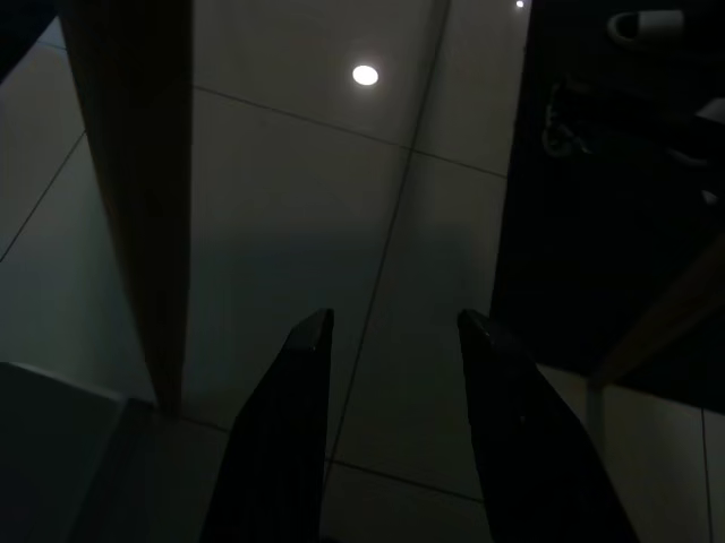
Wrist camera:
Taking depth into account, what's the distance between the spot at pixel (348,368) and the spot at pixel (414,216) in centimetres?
32.1 centimeters.

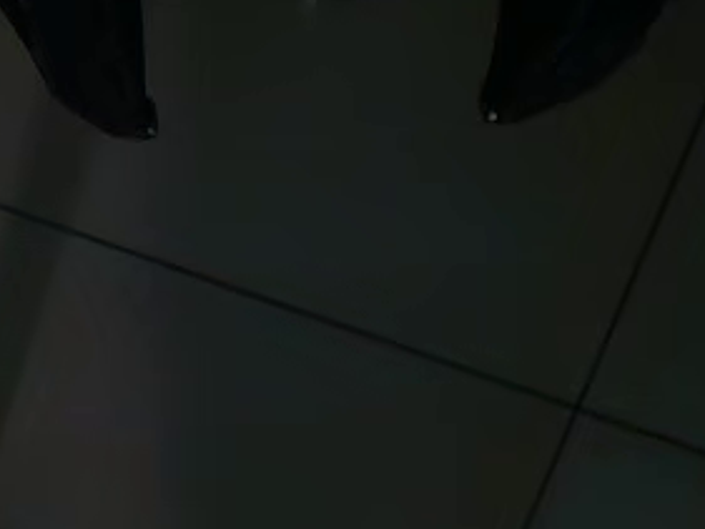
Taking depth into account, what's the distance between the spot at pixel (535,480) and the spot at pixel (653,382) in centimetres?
11.3 centimeters.

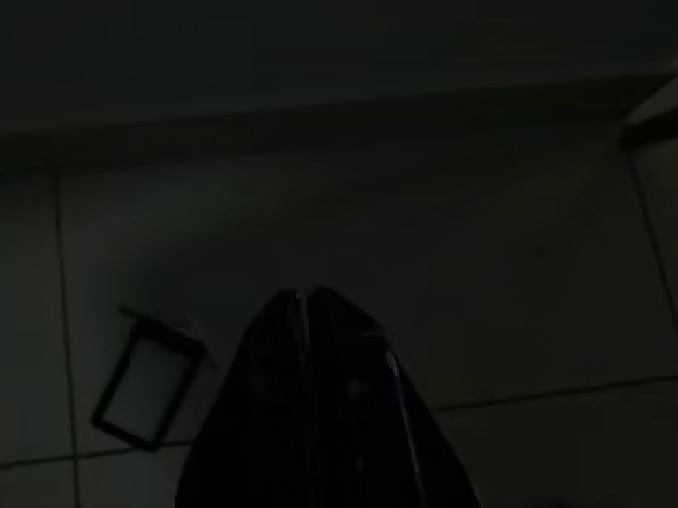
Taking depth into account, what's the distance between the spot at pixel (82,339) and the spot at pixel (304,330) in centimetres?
62.4 centimeters.

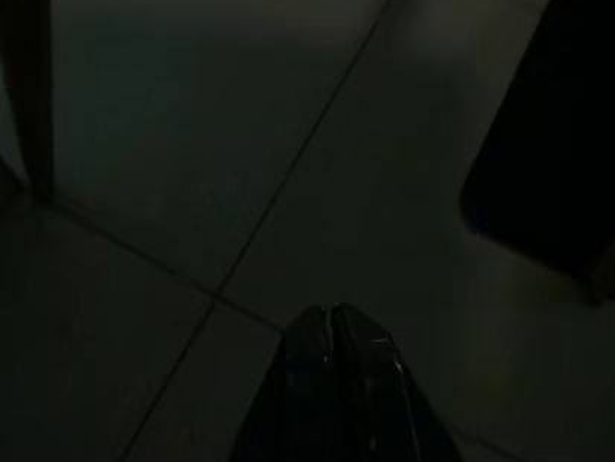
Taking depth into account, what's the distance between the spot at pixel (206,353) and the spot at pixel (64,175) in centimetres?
29.4 centimeters.

